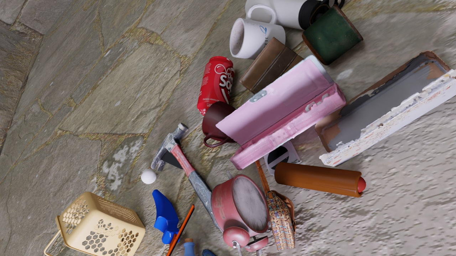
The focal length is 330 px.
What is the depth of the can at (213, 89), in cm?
80.1
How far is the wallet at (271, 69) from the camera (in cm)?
68.4
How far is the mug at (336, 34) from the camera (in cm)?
62.3
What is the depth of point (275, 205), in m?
0.559
